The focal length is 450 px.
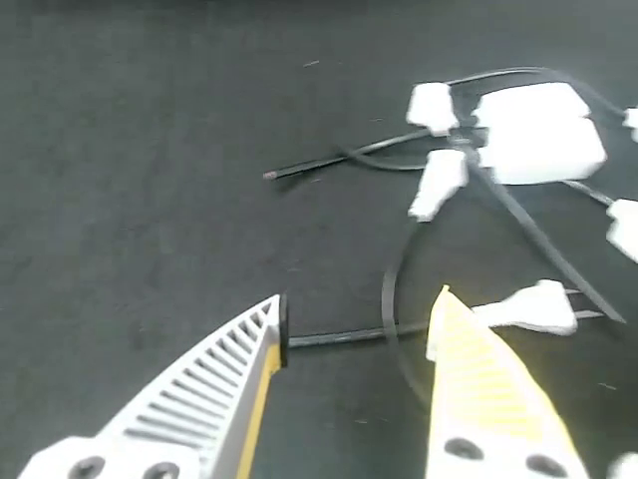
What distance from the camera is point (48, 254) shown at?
0.775ft

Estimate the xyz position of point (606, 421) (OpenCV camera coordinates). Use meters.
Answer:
(0.130, 0.082, 0.197)

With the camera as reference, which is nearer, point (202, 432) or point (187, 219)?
point (202, 432)

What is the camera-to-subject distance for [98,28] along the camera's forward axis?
32.7cm

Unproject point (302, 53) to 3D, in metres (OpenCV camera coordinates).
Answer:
(-0.004, -0.125, 0.315)

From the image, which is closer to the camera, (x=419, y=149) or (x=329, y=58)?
(x=419, y=149)

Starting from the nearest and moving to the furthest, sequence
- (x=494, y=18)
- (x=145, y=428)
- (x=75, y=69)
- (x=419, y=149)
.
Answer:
(x=145, y=428) < (x=419, y=149) < (x=75, y=69) < (x=494, y=18)

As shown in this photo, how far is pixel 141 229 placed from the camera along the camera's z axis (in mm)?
244

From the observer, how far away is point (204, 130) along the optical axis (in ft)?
0.919

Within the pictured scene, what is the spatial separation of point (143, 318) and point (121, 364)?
2.3 centimetres

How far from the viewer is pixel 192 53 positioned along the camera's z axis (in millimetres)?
314

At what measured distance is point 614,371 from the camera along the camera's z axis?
8.20 inches

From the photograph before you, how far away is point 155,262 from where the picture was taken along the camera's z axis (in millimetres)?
234

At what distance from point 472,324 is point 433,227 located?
0.458ft

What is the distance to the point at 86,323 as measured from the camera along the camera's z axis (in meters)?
0.218

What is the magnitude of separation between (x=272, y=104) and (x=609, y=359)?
230mm

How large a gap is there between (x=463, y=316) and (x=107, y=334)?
16.9 cm
